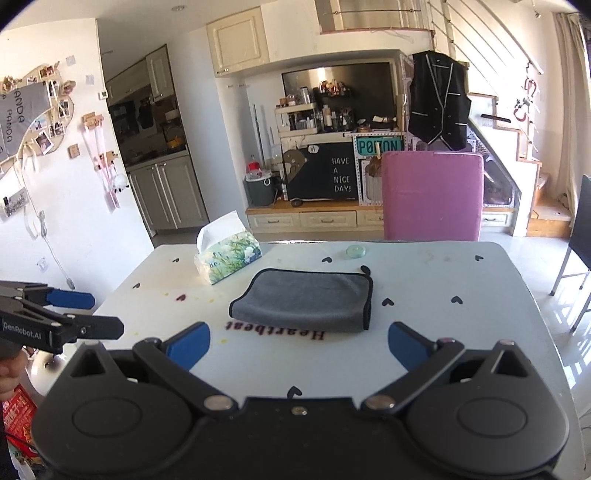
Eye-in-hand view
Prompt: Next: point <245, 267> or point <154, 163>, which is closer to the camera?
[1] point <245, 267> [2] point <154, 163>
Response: 1

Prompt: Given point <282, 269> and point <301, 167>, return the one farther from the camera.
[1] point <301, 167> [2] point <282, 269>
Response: 1

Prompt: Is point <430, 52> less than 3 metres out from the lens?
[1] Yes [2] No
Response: 1

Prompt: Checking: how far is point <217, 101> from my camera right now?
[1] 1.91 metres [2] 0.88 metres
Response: 1

